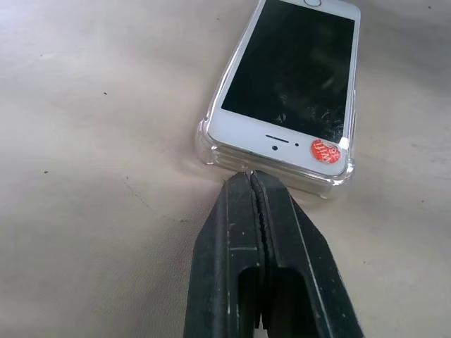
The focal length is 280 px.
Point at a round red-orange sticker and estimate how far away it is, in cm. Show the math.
Location: (324, 149)
Edge pixels: (311, 147), (339, 158)
Apparent size = sqrt((339 - 311)**2 + (158 - 147)**2) = 30 px
Physical size ~ 1.1 cm
Distance from the camera = focal length * physical size / apparent size = 280 * 1.1 / 30 = 10.3 cm
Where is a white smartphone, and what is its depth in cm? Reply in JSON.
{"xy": [292, 78], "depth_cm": 12.0}
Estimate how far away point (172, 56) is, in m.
0.13
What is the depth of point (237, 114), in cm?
10.7
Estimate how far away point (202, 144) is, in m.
0.10
